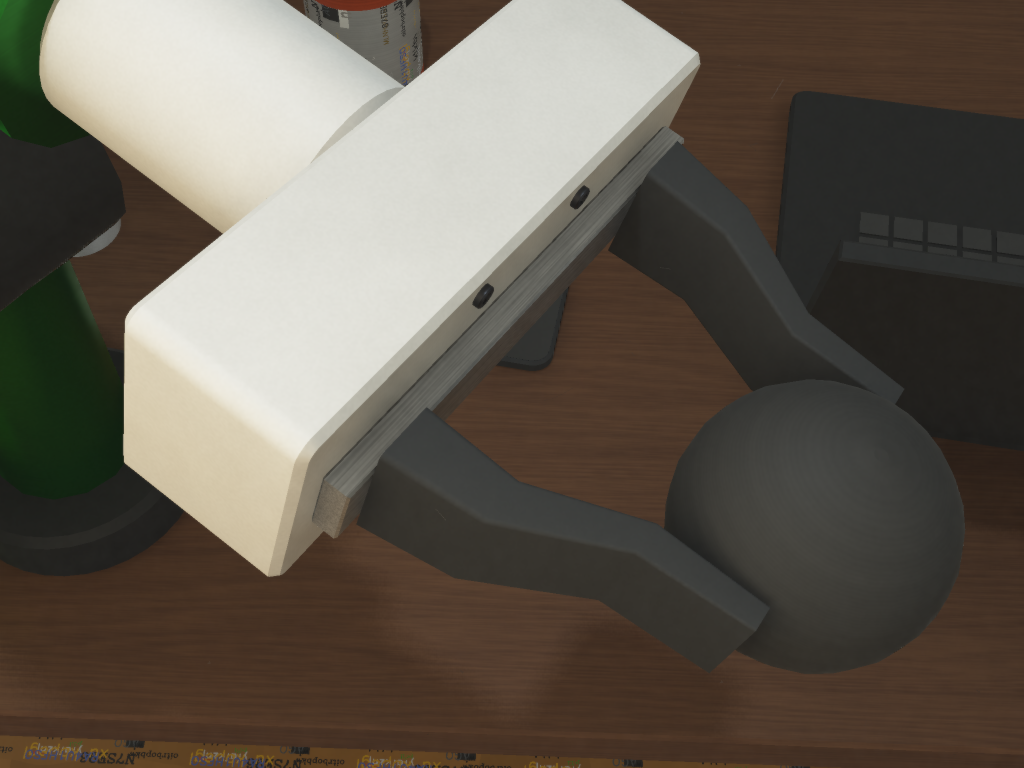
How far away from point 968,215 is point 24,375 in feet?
1.687

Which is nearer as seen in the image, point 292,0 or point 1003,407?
point 1003,407

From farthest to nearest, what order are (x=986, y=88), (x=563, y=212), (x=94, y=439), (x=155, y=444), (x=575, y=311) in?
(x=986, y=88) → (x=575, y=311) → (x=94, y=439) → (x=563, y=212) → (x=155, y=444)

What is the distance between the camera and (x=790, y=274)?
2.323ft

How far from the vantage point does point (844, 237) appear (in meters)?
0.724

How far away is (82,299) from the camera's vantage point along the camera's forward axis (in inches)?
21.23

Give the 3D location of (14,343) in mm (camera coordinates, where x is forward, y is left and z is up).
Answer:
(507, 196, 16)

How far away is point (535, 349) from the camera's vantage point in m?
0.682

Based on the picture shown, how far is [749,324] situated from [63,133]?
15.8 centimetres

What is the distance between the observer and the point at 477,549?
228 millimetres

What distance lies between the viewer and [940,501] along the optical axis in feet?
0.755

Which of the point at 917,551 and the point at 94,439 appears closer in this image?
the point at 917,551

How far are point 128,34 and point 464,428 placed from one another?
42.6cm

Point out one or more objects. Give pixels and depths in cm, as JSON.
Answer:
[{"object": "ball", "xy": [822, 521], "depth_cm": 22.3}]

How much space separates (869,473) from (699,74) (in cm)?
63.4

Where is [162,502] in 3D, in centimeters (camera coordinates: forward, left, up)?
(60.6, 16.5, -5.6)

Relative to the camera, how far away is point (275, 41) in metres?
0.251

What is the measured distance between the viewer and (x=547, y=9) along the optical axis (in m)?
0.272
